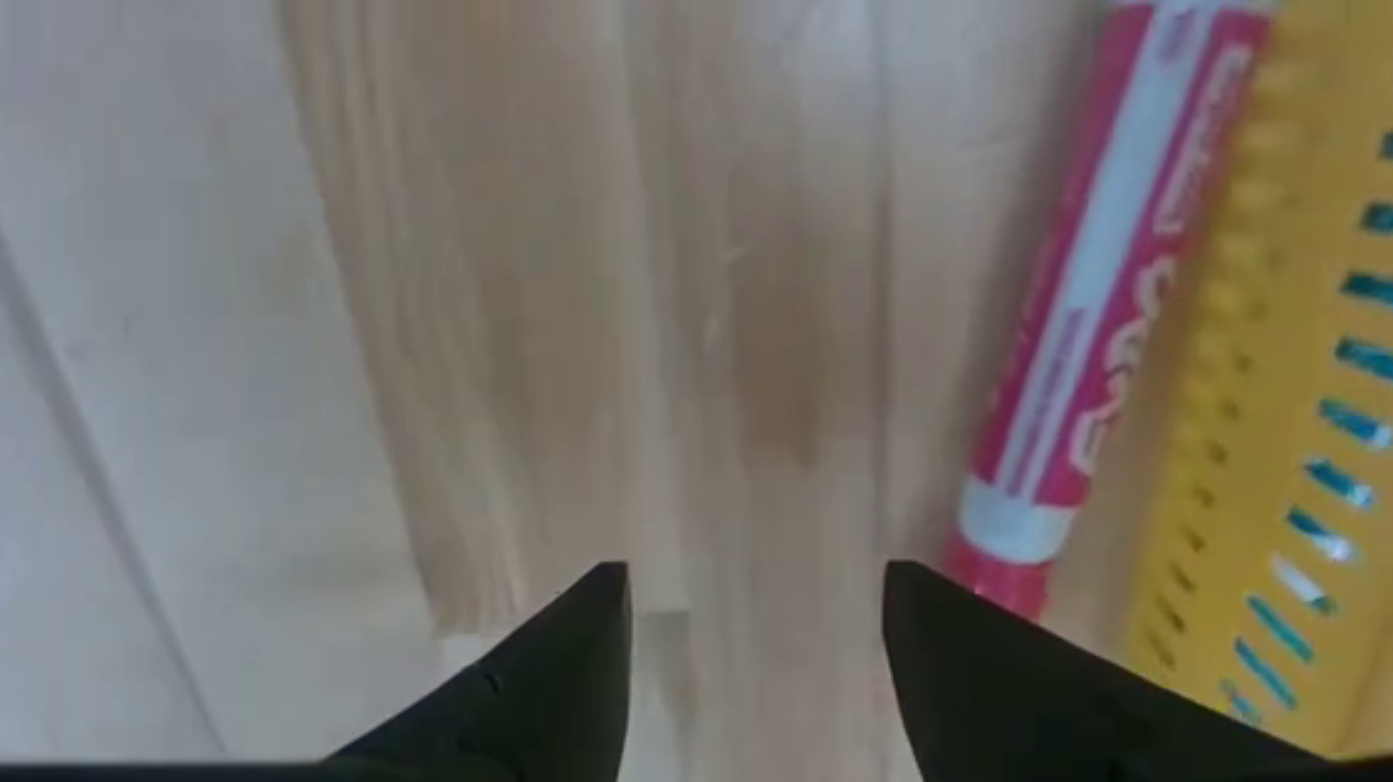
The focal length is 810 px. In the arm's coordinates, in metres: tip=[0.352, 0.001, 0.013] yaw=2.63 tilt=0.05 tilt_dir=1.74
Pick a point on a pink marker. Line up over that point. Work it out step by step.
Pink marker: at (1181, 45)
Spot straight below the gripper: (742, 515)
Error right in the image ≈ 0.048 m
Error up in the image ≈ 0.067 m
Image right, in the arm's axes = (cos(yaw), sin(yaw)) = (cos(2.63), sin(2.63)) = (-0.872, 0.490)
Image up, in the arm's axes = (-sin(yaw), cos(yaw)) = (-0.490, -0.872)
Move = error right · image right + error up · image up = 0.048 · (-0.872, 0.490) + 0.067 · (-0.490, -0.872) = (-0.075, -0.035) m
Goal = tip + move = (0.352, 0.001) + (-0.075, -0.035) = (0.277, -0.034) m
Length of the move = √((-0.075)² + (-0.035)²) = 0.083 m
Lined up to begin with (within 0.02 m)? 0.083 ≥ 0.02, so no
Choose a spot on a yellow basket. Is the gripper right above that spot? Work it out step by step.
Yellow basket: at (1302, 558)
Spot straight below the gripper: (742, 515)
Error right in the image ≈ 0.068 m
Error up in the image ≈ 0.008 m, ignoring height (the point only appears below the landing spot because of the viewpoint)
Image right, in the arm's axes = (cos(yaw), sin(yaw)) = (cos(2.63), sin(2.63)) = (-0.872, 0.490)
Image up, in the arm's axes = (-sin(yaw), cos(yaw)) = (-0.490, -0.872)
Move = error right · image right + error up · image up = 0.068 · (-0.872, 0.490) + 0.008 · (-0.490, -0.872) = (-0.063, 0.026) m
Goal = tip + move = (0.352, 0.001) + (-0.063, 0.026) = (0.289, 0.027) m
Length of the move = √((-0.063)² + 0.026²) = 0.068 m
Lined up (within 0.02 m)? 0.068 ≥ 0.02, so no
